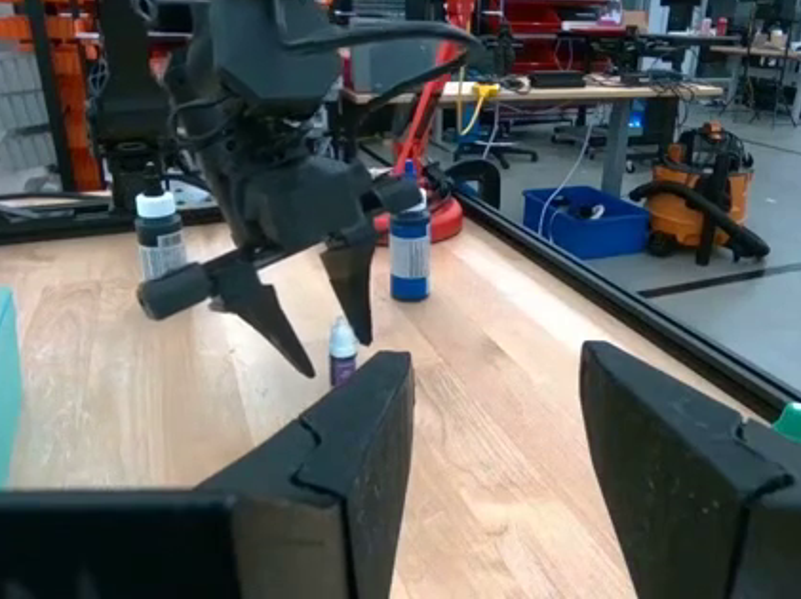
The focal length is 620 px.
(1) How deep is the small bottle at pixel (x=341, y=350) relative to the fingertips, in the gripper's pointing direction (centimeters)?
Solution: Around 25.0 centimeters to go.
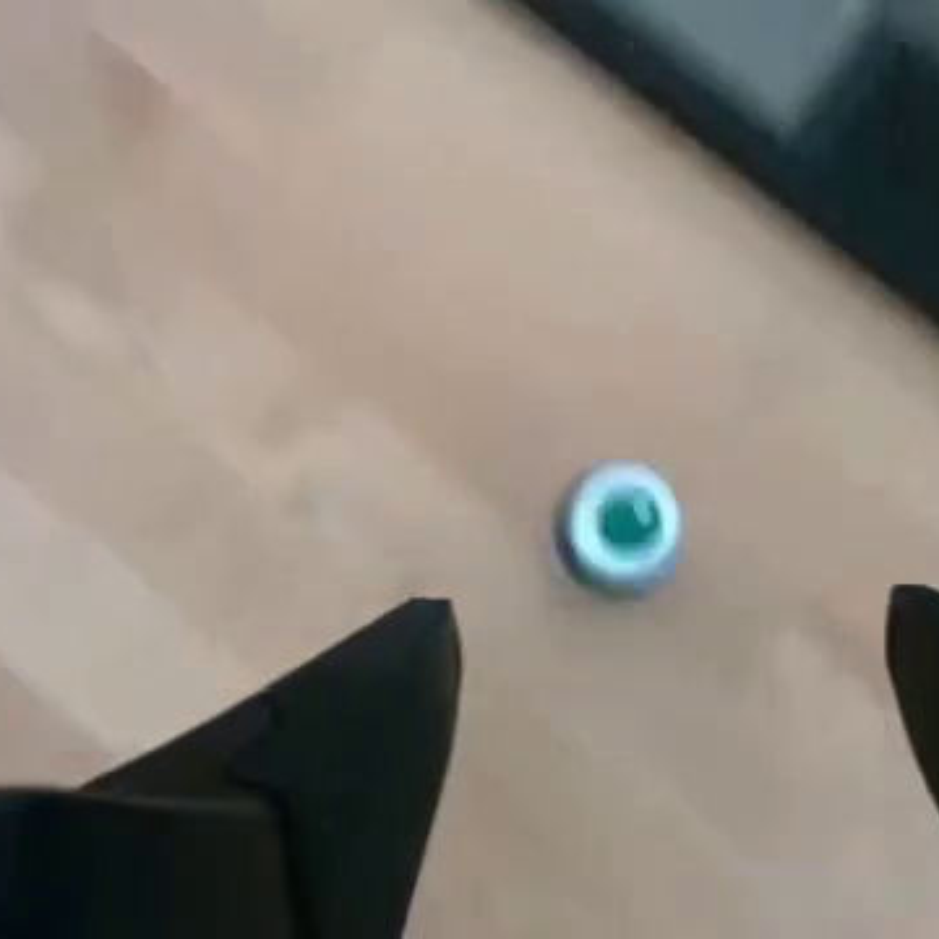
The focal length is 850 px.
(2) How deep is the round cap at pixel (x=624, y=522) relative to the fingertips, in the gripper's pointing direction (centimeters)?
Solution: Around 18.4 centimeters to go.
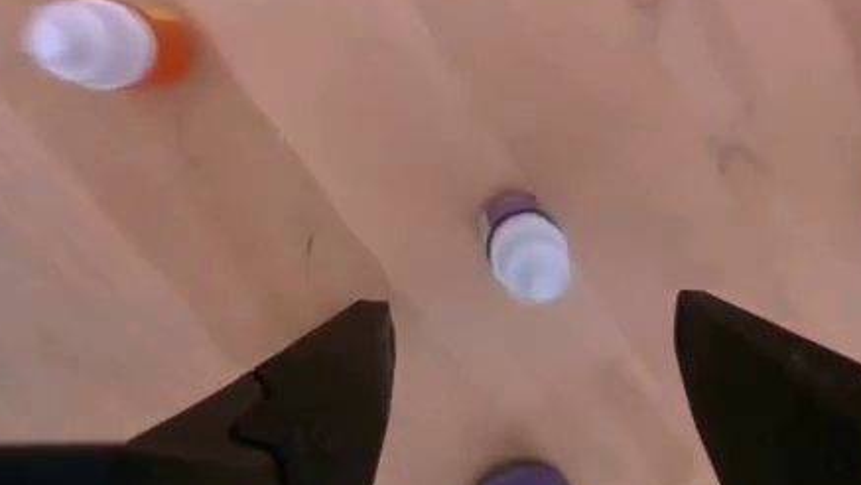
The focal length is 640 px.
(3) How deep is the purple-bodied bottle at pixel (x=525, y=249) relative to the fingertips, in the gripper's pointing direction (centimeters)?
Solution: Around 3.6 centimeters to go.
